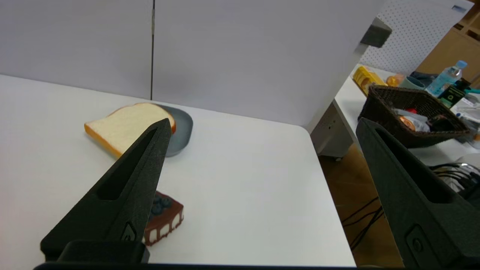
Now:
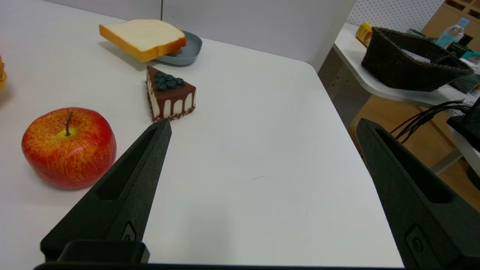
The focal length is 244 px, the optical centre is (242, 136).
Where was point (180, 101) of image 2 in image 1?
[166, 225]
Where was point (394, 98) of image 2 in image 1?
hidden
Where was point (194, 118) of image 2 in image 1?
[182, 231]
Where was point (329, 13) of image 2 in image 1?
[323, 86]
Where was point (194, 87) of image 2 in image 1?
[181, 206]
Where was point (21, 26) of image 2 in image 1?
[4, 123]
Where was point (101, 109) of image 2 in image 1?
hidden
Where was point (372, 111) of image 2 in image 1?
hidden
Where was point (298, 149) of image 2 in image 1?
[289, 259]
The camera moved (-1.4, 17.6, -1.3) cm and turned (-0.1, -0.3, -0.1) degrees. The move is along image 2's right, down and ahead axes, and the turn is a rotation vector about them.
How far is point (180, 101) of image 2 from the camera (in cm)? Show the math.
In image 1: (166, 225)
Lens distortion: small
Without the rotation = (166, 225) rotated by (0.1, 0.3, 0.1) degrees = (167, 224)
Disparity in y = 224 - 101 = 123 px
Pixels from centre = 224 - 136 = 88 px
Depth = (focal length · move down - pixels from centre · move ahead) / disparity = (244 · 17.6 - 88 · (-1.3)) / 123 = (4294.4 - (-114.4)) / 123 = 4408.8 / 123 = 35.8 cm
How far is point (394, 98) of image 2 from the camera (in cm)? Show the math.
In image 1: hidden, so can't triangulate
Depth ≈ 68.8 cm
